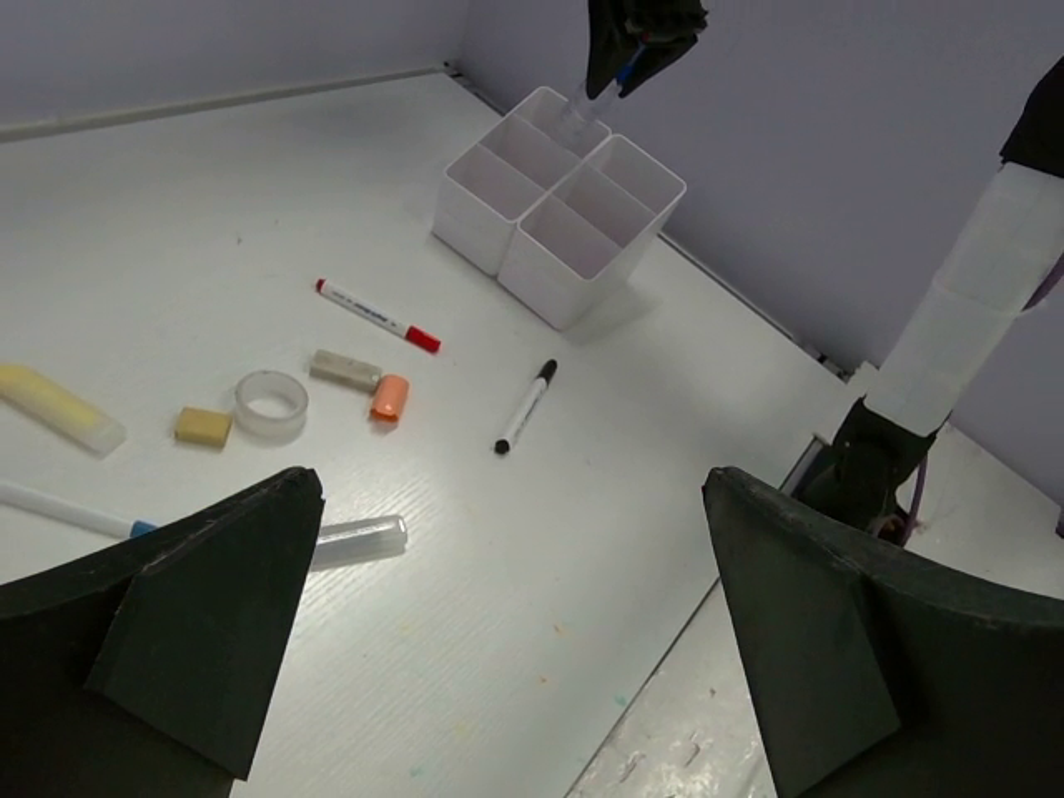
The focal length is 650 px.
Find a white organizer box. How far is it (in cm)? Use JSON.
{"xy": [559, 223], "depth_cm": 63.5}
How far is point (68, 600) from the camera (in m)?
0.075
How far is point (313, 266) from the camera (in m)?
0.594
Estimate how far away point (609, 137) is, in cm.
65.9
